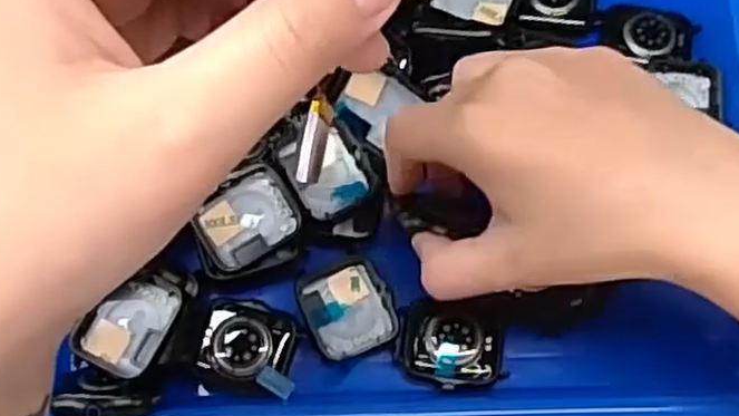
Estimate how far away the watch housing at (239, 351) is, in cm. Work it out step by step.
Opposite edges: (197, 351), (295, 351)
Real span ~ 4.1 cm
Apparent span = 295 - 197 = 98 px
Focal length ~ 800 px
Depth = focal length * real span / apparent span = 800 * 4.1 / 98 = 33.5 cm
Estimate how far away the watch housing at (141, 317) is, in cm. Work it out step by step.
Opposite edges: (162, 269), (106, 373)
Real span ~ 4.8 cm
Apparent span = sqrt((162 - 106)**2 + (373 - 269)**2) = 118 px
Depth = focal length * real span / apparent span = 800 * 4.8 / 118 = 32.5 cm
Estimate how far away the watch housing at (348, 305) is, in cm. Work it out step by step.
Opposite edges: (328, 271), (368, 354)
Real span ~ 4.0 cm
Apparent span = sqrt((368 - 328)**2 + (354 - 271)**2) = 92 px
Depth = focal length * real span / apparent span = 800 * 4.0 / 92 = 34.8 cm
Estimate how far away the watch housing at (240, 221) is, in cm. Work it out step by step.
Opposite edges: (200, 248), (297, 204)
Real span ~ 4.6 cm
Apparent span = sqrt((297 - 200)**2 + (248 - 204)**2) = 107 px
Depth = focal length * real span / apparent span = 800 * 4.6 / 107 = 34.4 cm
